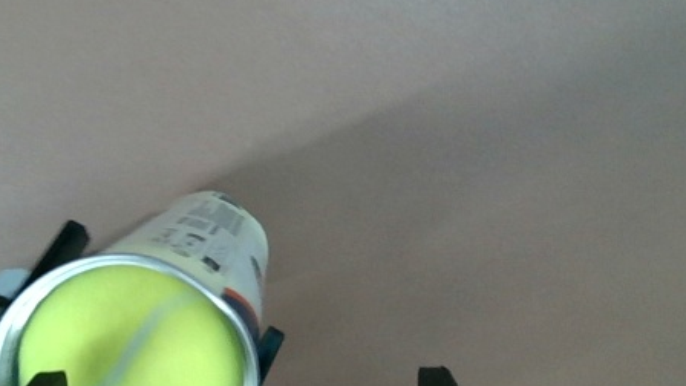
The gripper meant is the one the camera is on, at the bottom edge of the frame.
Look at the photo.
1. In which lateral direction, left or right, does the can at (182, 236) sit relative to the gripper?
left
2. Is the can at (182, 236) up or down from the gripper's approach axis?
up
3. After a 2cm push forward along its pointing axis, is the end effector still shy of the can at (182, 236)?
Yep.
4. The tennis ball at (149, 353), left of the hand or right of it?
left
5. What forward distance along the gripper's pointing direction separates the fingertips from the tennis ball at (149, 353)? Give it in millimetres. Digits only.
11
